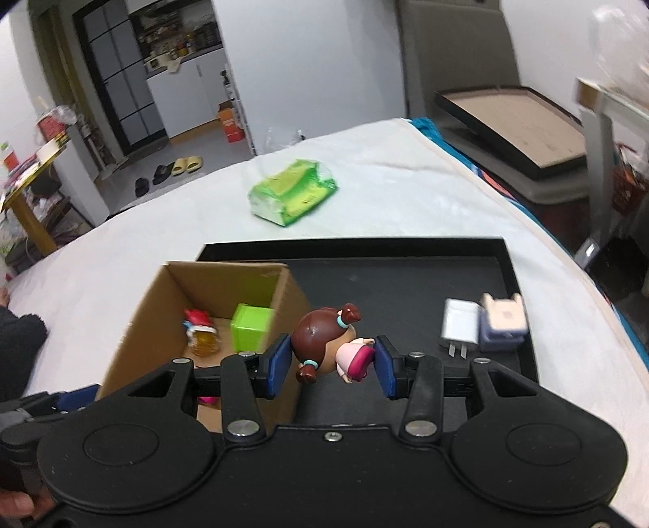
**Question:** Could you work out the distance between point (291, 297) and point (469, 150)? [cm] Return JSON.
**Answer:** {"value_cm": 56.0}

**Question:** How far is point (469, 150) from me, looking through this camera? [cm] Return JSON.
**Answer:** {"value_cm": 59.3}

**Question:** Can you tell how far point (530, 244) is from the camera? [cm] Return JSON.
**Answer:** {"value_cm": 34.7}

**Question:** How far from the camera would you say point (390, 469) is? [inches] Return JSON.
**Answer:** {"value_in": 1.8}

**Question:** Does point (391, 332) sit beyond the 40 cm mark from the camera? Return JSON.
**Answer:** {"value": false}

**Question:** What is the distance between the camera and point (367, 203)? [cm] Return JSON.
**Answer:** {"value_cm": 48.1}

